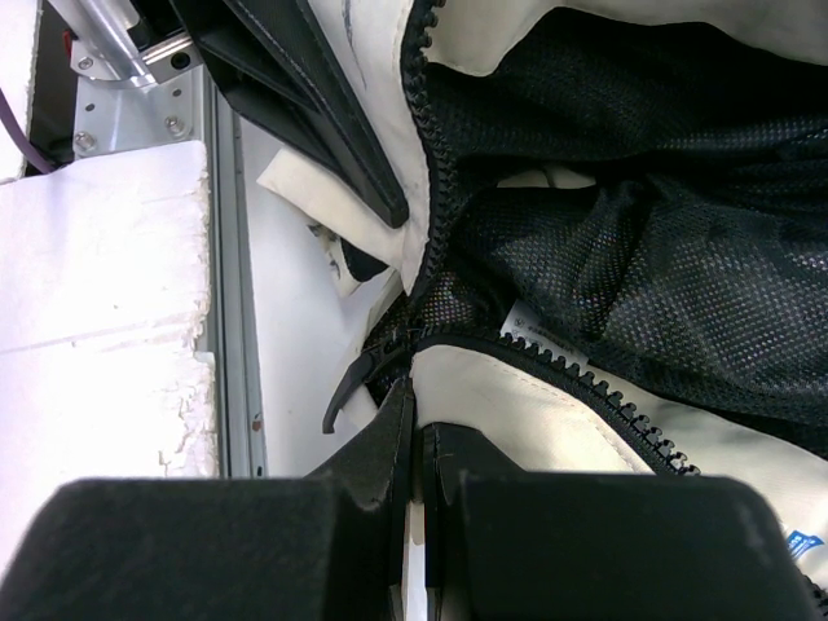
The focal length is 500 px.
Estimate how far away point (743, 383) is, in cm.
18.0
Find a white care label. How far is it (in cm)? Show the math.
Position in the image: (522, 324)
Edge pixels: (509, 316), (581, 351)
Span in the image = √((581 - 509)² + (351 - 316)²) = 80 px
Actual span ≈ 3.4 cm
Distance = focal length × actual span / span in the image = 500 × 3.4 / 80 = 21.2 cm
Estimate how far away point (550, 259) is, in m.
0.212
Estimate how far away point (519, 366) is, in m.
0.129
